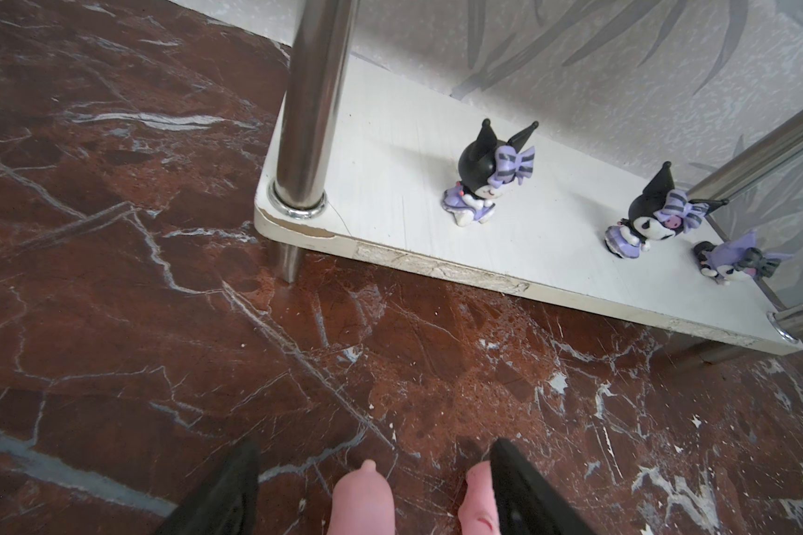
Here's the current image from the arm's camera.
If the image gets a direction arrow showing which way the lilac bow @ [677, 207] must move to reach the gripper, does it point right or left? left
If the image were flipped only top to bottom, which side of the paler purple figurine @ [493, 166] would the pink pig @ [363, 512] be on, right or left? left
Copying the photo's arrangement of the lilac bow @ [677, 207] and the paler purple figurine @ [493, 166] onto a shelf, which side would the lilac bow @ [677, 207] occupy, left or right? right
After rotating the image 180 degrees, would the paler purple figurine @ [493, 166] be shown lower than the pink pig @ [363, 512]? yes
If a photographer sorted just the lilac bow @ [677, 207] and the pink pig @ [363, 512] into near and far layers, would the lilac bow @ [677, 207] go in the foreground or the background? the background
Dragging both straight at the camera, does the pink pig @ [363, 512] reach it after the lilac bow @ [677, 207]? no
